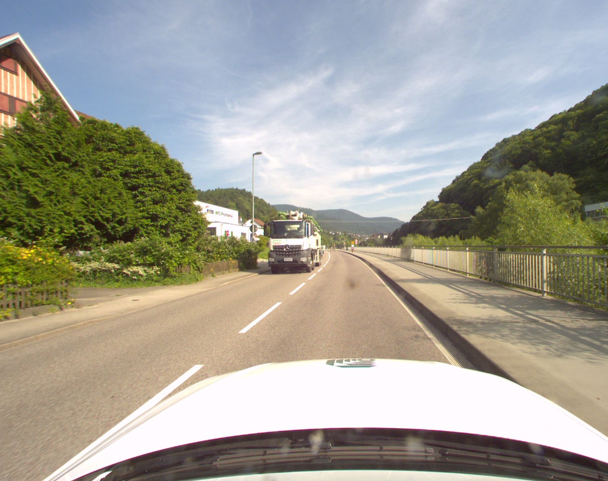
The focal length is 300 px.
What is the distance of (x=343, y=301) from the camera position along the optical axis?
27.0ft

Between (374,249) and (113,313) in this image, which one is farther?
(374,249)

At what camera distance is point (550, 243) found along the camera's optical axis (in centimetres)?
732

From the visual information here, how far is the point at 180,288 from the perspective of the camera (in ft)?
39.9

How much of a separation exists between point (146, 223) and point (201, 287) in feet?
21.0

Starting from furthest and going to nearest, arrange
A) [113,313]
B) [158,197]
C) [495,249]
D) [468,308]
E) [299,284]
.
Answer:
[158,197]
[299,284]
[495,249]
[113,313]
[468,308]

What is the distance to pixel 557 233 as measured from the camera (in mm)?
7098

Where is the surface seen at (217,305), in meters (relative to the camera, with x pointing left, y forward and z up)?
(2.31, 8.71, -1.77)

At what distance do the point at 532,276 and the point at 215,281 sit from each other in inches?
480

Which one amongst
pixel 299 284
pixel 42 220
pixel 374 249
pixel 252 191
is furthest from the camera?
pixel 374 249

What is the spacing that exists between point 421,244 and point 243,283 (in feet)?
45.5

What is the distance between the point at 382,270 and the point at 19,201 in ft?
51.0

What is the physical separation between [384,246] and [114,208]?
27.6 m

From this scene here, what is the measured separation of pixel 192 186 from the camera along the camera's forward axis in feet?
69.5

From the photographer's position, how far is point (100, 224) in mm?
15943

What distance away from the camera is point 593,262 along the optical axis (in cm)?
502

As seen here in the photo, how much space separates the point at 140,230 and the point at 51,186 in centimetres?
378

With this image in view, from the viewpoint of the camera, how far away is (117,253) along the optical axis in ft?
45.1

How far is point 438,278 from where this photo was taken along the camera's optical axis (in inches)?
430

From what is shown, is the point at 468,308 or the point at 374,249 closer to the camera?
the point at 468,308

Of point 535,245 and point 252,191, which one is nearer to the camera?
point 535,245

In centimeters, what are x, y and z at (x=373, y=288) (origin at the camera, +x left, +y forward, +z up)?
(-254, 1047, -168)

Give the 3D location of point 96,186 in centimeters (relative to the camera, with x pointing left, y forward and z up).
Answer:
(940, 1551, 243)
